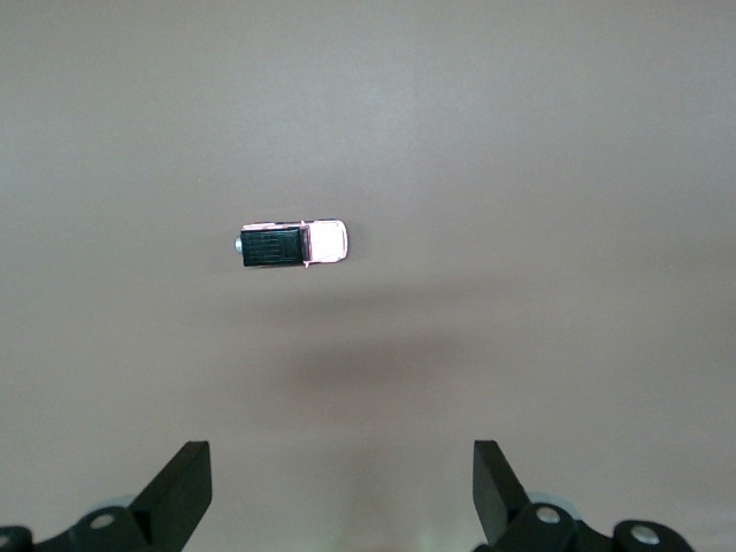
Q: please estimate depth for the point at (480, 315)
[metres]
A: 0.585 m.
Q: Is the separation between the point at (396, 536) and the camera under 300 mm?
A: No.
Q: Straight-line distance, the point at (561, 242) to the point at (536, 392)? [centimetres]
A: That's roughly 20.7 cm.
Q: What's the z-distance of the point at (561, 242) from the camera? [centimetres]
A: Depth: 56.6 cm.
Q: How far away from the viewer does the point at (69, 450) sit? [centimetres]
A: Estimated at 62.0 cm.
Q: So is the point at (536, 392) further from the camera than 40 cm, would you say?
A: Yes.
